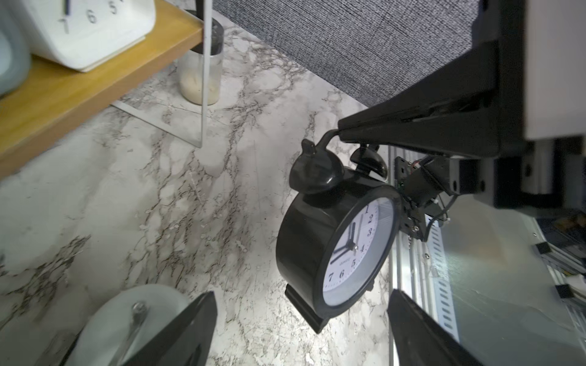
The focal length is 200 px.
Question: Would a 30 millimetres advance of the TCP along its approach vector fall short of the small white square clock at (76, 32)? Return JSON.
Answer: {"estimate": true}

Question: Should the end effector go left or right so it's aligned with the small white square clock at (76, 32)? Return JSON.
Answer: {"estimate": "left"}

